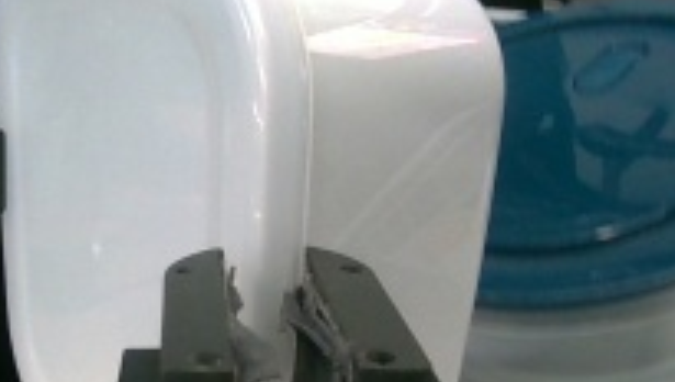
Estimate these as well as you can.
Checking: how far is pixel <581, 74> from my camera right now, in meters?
0.276m.
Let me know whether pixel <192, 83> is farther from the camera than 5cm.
Yes.
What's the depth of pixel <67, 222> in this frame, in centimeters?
17.3cm.
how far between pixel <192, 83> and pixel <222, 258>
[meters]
0.035m.
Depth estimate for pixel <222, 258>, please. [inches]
4.1in.
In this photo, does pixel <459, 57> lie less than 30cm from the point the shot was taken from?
Yes.
